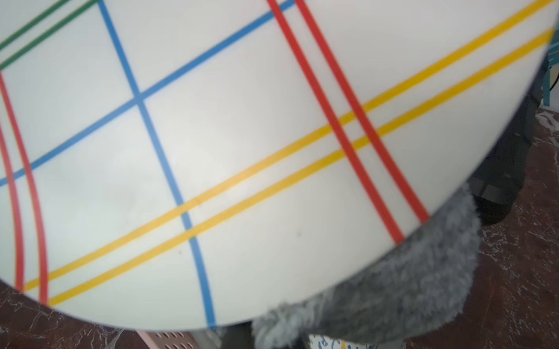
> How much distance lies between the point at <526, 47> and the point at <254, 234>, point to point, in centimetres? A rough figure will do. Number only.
9
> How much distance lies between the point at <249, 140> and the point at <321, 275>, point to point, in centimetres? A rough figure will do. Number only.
4
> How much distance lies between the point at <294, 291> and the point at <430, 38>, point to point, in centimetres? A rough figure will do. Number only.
8
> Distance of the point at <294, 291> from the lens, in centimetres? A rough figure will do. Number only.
8
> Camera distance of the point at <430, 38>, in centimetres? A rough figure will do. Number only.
8
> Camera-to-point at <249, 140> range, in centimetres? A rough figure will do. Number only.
8
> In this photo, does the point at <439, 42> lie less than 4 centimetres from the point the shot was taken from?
no
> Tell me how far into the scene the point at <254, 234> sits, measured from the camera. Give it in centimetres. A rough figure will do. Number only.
8
